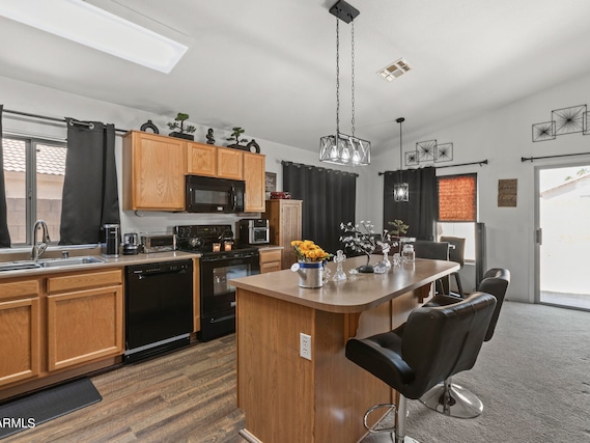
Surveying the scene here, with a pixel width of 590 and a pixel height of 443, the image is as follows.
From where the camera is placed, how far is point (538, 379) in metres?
2.56

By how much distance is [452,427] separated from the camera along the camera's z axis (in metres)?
2.00

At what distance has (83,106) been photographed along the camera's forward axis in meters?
3.11

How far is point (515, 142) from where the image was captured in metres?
4.84

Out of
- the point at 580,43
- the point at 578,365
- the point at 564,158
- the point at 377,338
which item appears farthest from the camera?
the point at 564,158

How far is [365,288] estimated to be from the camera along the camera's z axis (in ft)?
5.89

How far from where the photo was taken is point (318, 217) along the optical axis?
5.47m

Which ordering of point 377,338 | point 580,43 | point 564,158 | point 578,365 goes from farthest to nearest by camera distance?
point 564,158 → point 580,43 → point 578,365 → point 377,338

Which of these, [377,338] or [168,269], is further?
[168,269]

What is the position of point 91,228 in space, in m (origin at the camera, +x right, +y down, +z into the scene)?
(-2.06, 0.07, 3.16)

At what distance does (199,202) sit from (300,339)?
2.46 m

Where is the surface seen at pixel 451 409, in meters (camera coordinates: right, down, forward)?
(1.09, 1.31, 2.17)

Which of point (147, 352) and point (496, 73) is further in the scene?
point (496, 73)

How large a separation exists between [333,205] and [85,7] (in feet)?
14.1

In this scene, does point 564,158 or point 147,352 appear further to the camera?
point 564,158

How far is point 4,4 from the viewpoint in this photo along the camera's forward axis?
213 centimetres

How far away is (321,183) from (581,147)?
3.71 metres

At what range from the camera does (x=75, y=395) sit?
2323 millimetres

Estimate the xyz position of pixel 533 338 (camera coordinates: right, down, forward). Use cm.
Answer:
(258, 127, 338)

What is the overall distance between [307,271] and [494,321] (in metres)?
1.42

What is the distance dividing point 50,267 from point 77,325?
0.51m

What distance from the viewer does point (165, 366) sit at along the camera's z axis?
9.07 feet

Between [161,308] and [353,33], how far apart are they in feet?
10.3
